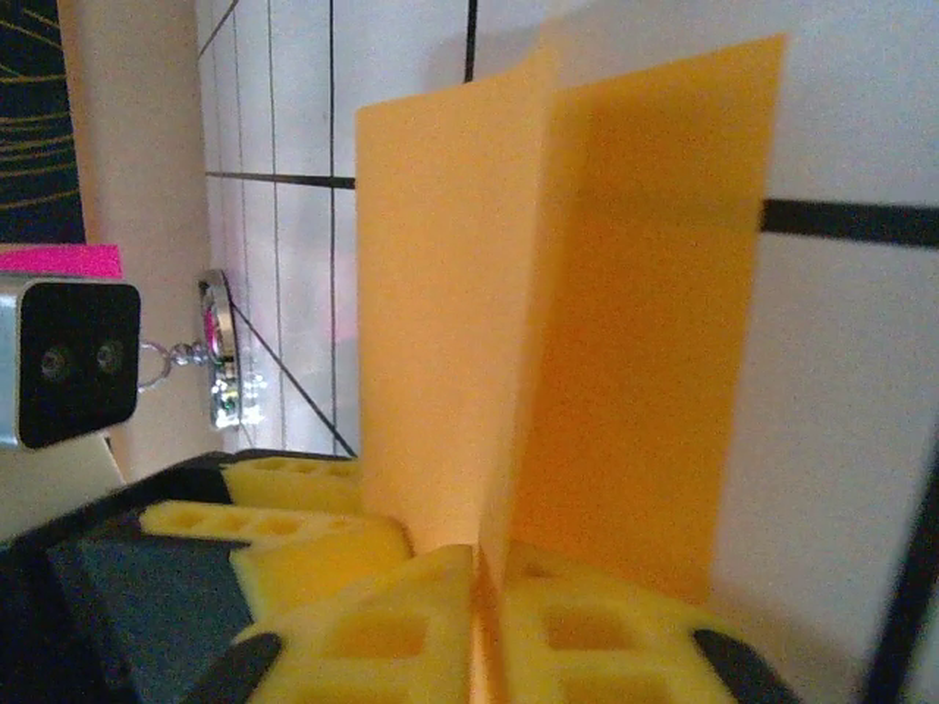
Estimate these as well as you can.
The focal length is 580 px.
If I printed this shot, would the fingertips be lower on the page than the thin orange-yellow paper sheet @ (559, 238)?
yes
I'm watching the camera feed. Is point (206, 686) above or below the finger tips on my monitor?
below
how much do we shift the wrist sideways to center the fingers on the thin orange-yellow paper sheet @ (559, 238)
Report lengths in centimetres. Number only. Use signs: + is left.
-1.3
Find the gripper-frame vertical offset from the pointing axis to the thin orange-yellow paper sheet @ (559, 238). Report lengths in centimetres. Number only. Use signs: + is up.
4.6
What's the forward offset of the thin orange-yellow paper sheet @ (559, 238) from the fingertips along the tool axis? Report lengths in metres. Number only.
0.030
